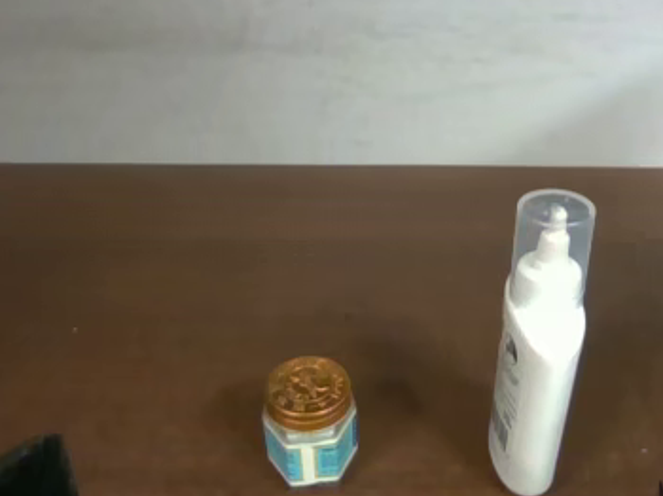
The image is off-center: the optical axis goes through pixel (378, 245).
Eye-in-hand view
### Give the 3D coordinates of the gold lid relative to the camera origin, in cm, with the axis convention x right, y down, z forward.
(-3.0, 6.7, 27.4)

